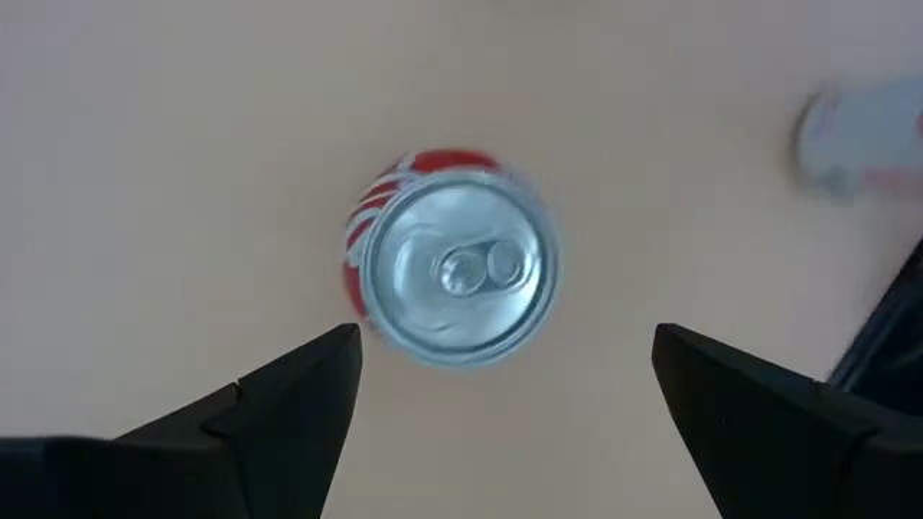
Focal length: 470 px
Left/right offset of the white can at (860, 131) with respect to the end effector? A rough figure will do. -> 19 cm right
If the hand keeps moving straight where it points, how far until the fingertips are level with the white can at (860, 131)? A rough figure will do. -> 14 cm
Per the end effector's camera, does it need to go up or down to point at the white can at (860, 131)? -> Up
